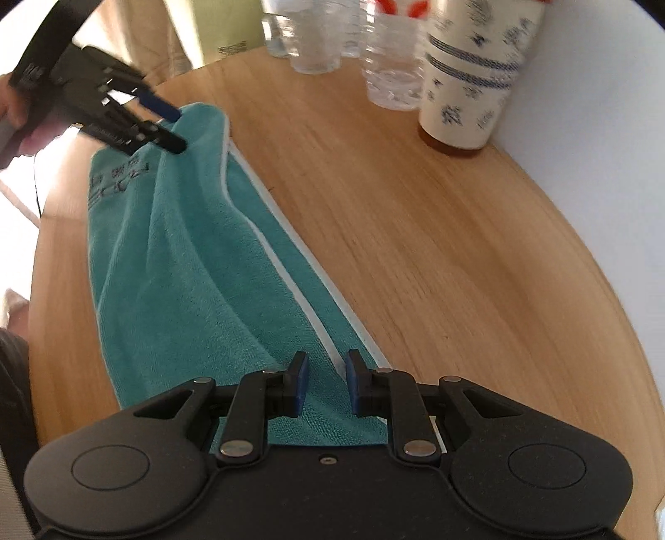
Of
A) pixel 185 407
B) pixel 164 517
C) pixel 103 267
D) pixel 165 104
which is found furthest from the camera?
pixel 165 104

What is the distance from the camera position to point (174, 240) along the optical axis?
0.204 m

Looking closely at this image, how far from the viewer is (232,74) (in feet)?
1.089

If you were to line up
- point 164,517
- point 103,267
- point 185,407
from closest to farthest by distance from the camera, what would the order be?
point 164,517 → point 185,407 → point 103,267

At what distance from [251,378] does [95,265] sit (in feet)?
0.694

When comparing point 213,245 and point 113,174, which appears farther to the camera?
point 113,174

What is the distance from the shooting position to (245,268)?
0.640 feet

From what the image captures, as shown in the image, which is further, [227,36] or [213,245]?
[227,36]

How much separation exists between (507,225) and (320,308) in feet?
0.525

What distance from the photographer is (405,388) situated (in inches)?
3.30

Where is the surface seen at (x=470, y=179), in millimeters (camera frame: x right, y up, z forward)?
(124, 89, 228)

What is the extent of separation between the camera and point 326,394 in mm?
159

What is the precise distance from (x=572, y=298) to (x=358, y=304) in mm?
169

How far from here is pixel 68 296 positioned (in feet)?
0.645

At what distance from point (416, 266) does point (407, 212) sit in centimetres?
4.5

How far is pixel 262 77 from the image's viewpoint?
0.318 metres

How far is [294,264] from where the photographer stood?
0.196 metres

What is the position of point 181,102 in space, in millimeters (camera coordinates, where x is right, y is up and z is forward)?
(-185, 233, 309)

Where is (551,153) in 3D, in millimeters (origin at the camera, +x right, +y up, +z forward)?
(195, 112, 191)

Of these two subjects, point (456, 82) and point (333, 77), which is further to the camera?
point (333, 77)

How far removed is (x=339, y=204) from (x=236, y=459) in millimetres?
194

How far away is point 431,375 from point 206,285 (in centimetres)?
15.0

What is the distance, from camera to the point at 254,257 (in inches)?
7.78
